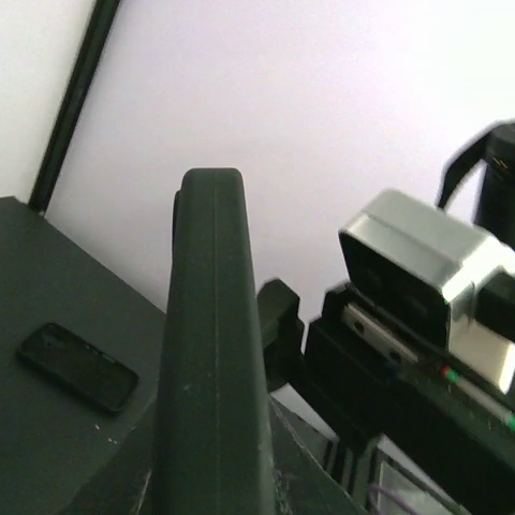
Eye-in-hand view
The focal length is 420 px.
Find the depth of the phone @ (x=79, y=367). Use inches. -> roughly 21.1 inches
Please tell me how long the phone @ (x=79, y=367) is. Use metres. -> roughly 0.151 metres
